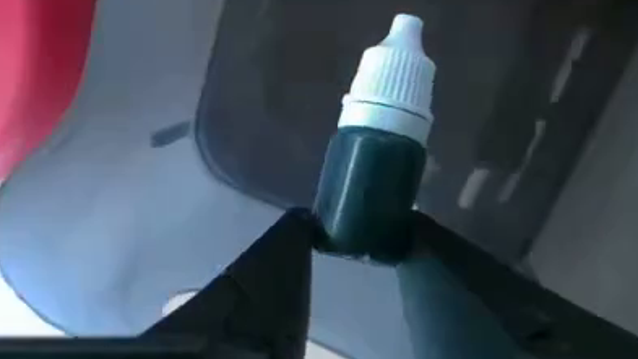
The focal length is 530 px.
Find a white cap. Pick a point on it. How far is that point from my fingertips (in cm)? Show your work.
Where the fingertips would meet: pixel (363, 238), depth ≈ 11.0 cm
White cap: pixel (388, 95), depth ≈ 9.6 cm
Forward = object depth − fingertip depth = 9.6 − 11.0 = -1.4 cm
Right of the fingertips ≈ 0.3 cm
Down from the fingertips ≈ -2.8 cm
Total distance = √(forward² + right² + down²) = √((-1.4)² + 0.3² + (-2.8)²) = 3.1 cm
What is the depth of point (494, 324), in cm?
6.4
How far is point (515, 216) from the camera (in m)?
0.16
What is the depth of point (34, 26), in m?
0.17
